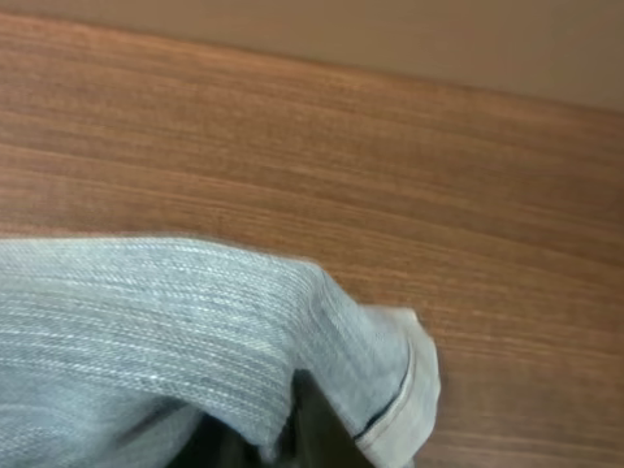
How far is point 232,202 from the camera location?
21.2cm

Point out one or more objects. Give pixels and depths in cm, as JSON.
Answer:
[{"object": "cuffed hem", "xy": [410, 378], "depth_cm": 18.9}]

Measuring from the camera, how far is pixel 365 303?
0.203 metres

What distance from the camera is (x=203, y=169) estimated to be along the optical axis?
21.7cm

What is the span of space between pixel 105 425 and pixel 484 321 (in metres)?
0.176

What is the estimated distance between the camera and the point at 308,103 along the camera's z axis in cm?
25.6

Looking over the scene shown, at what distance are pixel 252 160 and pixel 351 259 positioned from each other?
75 millimetres

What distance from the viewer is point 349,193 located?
232 millimetres

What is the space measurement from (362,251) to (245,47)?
5.97 inches

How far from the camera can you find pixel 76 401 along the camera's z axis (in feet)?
0.505

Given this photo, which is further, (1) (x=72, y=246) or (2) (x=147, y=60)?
(2) (x=147, y=60)

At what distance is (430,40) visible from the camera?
0.263 m

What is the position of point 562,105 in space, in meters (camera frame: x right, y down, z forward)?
(0.176, -0.091, 0.310)

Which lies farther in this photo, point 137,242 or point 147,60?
point 147,60

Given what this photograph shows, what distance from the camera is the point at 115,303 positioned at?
0.173 meters

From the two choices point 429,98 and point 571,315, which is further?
point 429,98

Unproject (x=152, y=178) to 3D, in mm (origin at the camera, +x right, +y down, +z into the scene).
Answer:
(-81, -28, 208)

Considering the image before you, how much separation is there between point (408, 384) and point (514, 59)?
215mm
